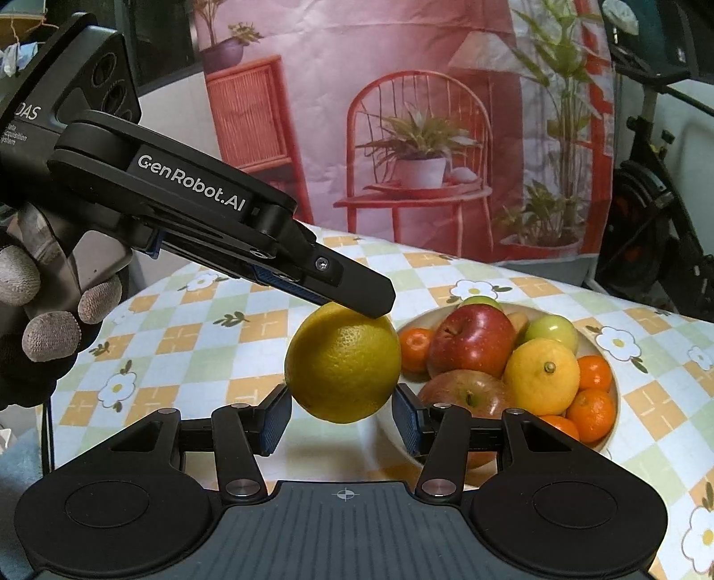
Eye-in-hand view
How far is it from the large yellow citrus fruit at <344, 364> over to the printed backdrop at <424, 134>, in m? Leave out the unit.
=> 0.842
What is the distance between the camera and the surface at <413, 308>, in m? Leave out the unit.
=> 0.355
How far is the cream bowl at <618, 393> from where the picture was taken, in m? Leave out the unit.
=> 0.174
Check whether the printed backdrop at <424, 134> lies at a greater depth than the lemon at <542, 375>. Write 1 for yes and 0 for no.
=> 1
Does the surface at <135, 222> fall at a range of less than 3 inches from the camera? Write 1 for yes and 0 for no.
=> 0
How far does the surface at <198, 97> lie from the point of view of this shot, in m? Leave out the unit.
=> 0.920
